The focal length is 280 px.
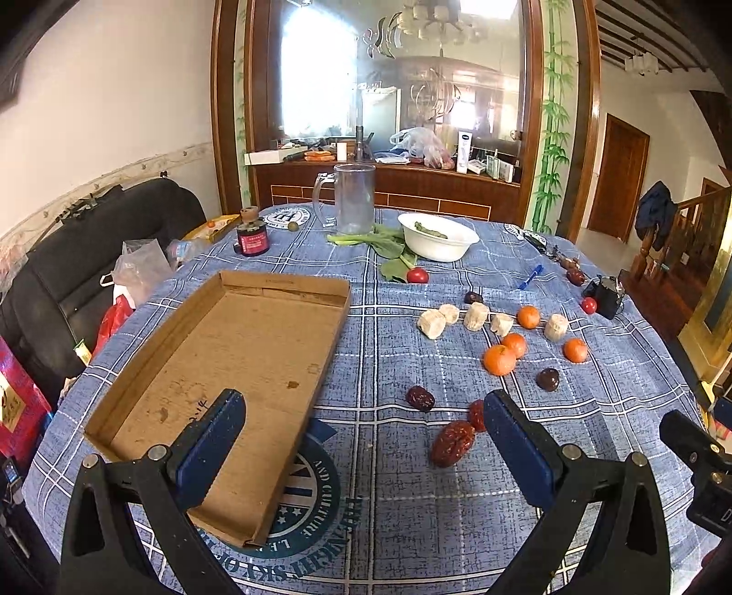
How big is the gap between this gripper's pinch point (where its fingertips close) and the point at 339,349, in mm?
183

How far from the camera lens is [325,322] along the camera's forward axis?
34.3 centimetres

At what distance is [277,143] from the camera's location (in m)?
1.175

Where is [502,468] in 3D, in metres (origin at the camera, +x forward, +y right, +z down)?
(0.190, 0.118, 0.137)

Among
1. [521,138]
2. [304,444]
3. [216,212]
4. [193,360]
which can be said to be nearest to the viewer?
[304,444]

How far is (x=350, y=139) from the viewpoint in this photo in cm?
113.3

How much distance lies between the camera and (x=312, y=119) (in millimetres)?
1152

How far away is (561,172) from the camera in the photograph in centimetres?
87.6

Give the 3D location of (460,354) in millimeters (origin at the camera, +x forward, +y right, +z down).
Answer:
(305, 110, 52)

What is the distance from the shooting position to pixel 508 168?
83.1 cm

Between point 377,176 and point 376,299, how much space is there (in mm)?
786

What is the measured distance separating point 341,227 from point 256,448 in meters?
0.443

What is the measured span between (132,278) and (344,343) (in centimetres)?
71.8

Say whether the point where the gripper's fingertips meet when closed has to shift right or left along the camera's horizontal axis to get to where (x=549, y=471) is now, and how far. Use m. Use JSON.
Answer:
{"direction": "right", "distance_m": 0.051}

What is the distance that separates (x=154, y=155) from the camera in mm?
1007

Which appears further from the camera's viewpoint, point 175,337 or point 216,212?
point 216,212

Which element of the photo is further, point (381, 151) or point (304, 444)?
point (381, 151)

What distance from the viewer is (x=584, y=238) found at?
3020 mm

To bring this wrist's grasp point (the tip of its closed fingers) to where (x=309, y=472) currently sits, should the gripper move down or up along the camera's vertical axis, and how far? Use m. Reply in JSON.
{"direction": "down", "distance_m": 0.096}

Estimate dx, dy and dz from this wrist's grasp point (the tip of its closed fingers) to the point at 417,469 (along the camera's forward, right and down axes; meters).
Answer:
(0.067, 0.043, 0.095)

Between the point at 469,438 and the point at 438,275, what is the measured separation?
0.302 meters

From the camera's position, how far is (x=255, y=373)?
27.2 centimetres

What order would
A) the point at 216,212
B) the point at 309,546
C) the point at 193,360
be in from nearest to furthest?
the point at 309,546 < the point at 193,360 < the point at 216,212

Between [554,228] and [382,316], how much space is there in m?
1.133

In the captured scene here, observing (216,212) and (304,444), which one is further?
(216,212)

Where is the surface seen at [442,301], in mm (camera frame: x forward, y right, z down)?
(377, 106, -9)

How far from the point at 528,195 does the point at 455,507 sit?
3.536 ft
